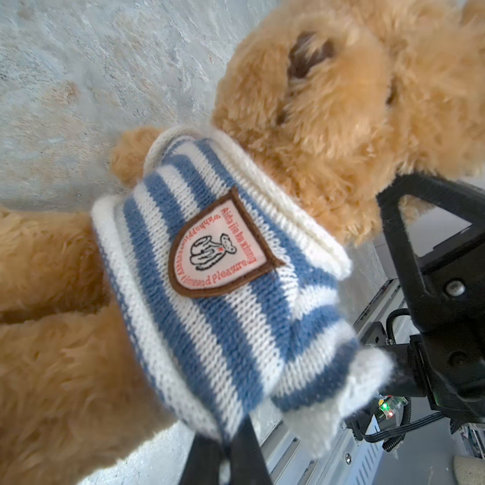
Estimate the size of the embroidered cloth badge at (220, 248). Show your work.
True size ≈ 3.4 cm
Edge pixels: (170, 280), (256, 226)
Size in the image = √((256 - 170)² + (280 - 226)²) = 102 px
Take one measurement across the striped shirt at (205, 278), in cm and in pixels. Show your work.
True size ≈ 11.4 cm
Edge pixels: (120, 196), (346, 415)
Size in the image = √((346 - 120)² + (415 - 196)²) = 315 px
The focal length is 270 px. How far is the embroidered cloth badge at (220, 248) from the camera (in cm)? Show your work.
Depth = focal length · true size / size in the image = 270 · 3.4 / 102 = 9.0 cm
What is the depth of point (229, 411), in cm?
7.4
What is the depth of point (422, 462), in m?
0.444
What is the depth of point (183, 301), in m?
0.088
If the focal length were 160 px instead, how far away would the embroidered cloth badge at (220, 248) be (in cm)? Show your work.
Depth = focal length · true size / size in the image = 160 · 3.4 / 102 = 5.3 cm
